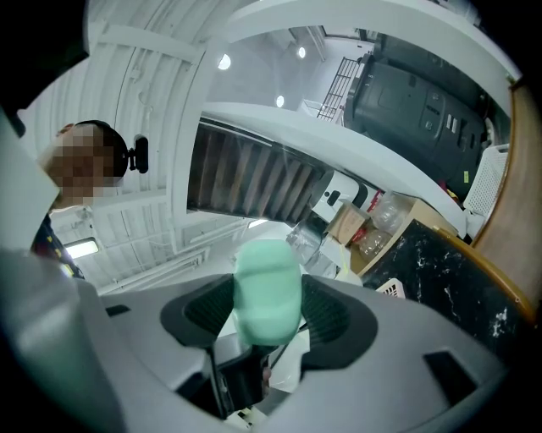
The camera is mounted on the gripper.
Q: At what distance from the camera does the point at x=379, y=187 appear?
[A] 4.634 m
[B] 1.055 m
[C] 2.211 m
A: [B]
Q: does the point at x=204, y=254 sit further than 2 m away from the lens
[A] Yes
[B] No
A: [A]
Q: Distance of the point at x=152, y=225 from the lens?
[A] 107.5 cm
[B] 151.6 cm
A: [B]
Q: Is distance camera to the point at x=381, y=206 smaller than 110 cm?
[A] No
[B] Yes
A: [B]
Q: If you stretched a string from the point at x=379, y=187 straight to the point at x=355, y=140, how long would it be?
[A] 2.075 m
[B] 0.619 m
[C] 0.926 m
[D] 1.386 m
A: [C]
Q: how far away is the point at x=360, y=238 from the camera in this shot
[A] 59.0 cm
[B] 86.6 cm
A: [B]
